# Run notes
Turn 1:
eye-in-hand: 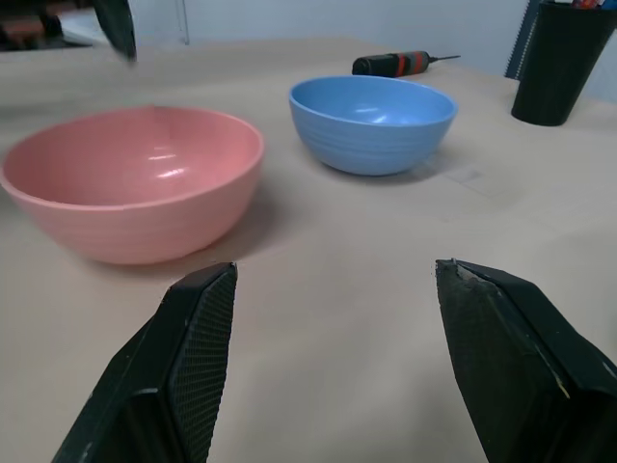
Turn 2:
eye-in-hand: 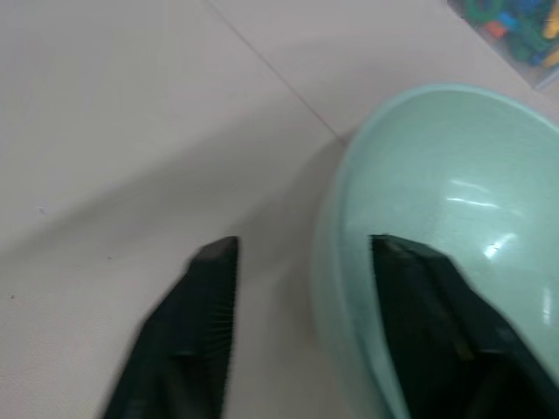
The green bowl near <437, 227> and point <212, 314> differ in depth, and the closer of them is point <212, 314>.
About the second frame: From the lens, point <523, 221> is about 15.6 cm away.
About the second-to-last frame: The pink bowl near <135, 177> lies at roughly 26.3 cm from the camera.
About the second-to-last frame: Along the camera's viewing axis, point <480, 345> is 7.5 cm out.
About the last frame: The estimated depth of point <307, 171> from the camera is 16.4 cm.
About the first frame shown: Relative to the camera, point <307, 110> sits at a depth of 26.5 cm.
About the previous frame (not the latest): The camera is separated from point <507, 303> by 7.0 cm.
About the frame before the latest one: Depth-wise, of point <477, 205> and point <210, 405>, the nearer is point <210, 405>.
